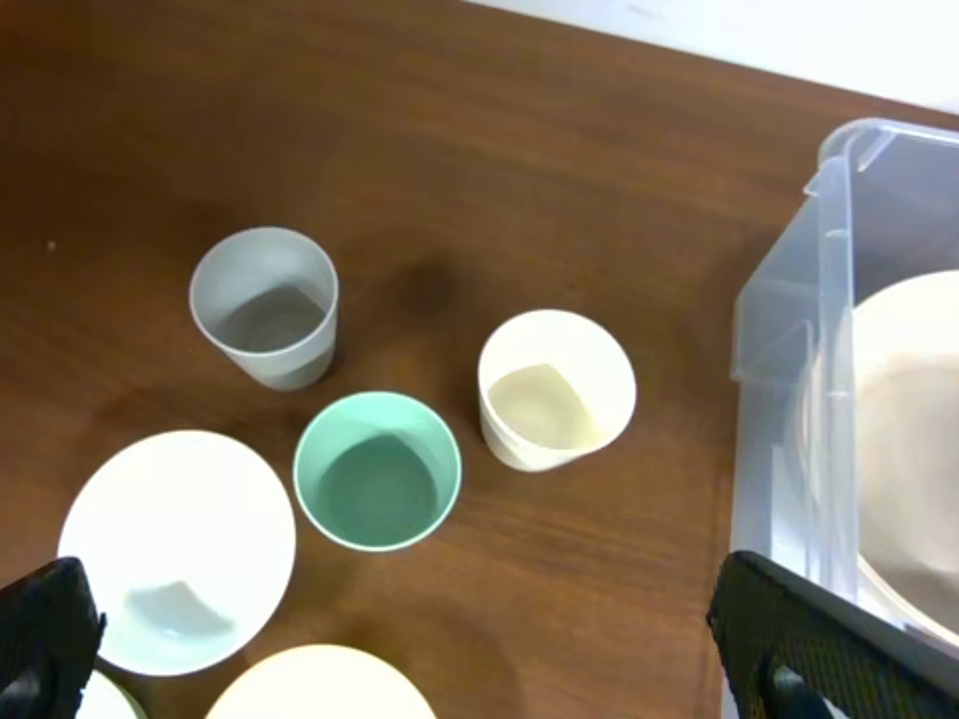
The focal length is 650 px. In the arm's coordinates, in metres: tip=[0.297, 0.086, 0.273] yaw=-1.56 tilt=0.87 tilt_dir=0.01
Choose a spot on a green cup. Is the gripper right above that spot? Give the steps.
Green cup: pixel (376, 458)
Going straight down, the gripper lands at: (409, 630)
Error right in the picture ≈ -0.020 m
Error up in the picture ≈ 0.094 m
Picture right, in the arm's axes = (cos(yaw), sin(yaw)) = (cos(-1.56), sin(-1.56)) = (0.011, -1.000)
Picture up, in the arm's axes = (-sin(yaw), cos(yaw)) = (1.000, 0.011)
Move = error right × picture right + error up × picture up = -0.020 × (0.011, -1.000) + 0.094 × (1.000, 0.011) = (0.094, 0.021) m
New position = tip + move = (0.297, 0.086) + (0.094, 0.021) = (0.391, 0.107) m
Length of the move = √(0.094² + 0.021²) = 0.096 m
Lined up (within 0.02 m)? 0.096 ≥ 0.02, so no
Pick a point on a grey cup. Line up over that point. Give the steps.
Grey cup: pixel (264, 278)
Going straight down, the gripper lands at: (409, 630)
Error right in the picture ≈ -0.088 m
Error up in the picture ≈ 0.194 m
Picture right, in the arm's axes = (cos(yaw), sin(yaw)) = (cos(-1.56), sin(-1.56)) = (0.011, -1.000)
Picture up, in the arm's axes = (-sin(yaw), cos(yaw)) = (1.000, 0.011)
Move = error right × picture right + error up × picture up = -0.088 × (0.011, -1.000) + 0.194 × (1.000, 0.011) = (0.193, 0.090) m
New position = tip + move = (0.297, 0.086) + (0.193, 0.090) = (0.490, 0.176) m
Length of the move = √(0.193² + 0.090²) = 0.213 m
Lined up already (within 0.02 m)? 0.213 ≥ 0.02, so no
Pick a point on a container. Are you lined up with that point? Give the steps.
Container: pixel (926, 198)
Going straight down, the gripper lands at: (409, 630)
Error right in the picture ≈ 0.269 m
Error up in the picture ≈ 0.208 m
Picture right, in the arm's axes = (cos(yaw), sin(yaw)) = (cos(-1.56), sin(-1.56)) = (0.011, -1.000)
Picture up, in the arm's axes = (-sin(yaw), cos(yaw)) = (1.000, 0.011)
Move = error right × picture right + error up × picture up = 0.269 × (0.011, -1.000) + 0.208 × (1.000, 0.011) = (0.211, -0.267) m
New position = tip + move = (0.297, 0.086) + (0.211, -0.267) = (0.508, -0.181) m
Length of the move = √(0.211² + (-0.267)²) = 0.340 m
Lined up (within 0.02 m)? 0.340 ≥ 0.02, so no
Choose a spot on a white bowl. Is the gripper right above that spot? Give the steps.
White bowl: pixel (180, 518)
Going straight down, the gripper lands at: (409, 630)
Error right in the picture ≈ -0.133 m
Error up in the picture ≈ 0.059 m
Picture right, in the arm's axes = (cos(yaw), sin(yaw)) = (cos(-1.56), sin(-1.56)) = (0.011, -1.000)
Picture up, in the arm's axes = (-sin(yaw), cos(yaw)) = (1.000, 0.011)
Move = error right × picture right + error up × picture up = -0.133 × (0.011, -1.000) + 0.059 × (1.000, 0.011) = (0.058, 0.134) m
New position = tip + move = (0.297, 0.086) + (0.058, 0.134) = (0.355, 0.220) m
Length of the move = √(0.058² + 0.134²) = 0.146 m
Lined up (within 0.02 m)? 0.146 ≥ 0.02, so no
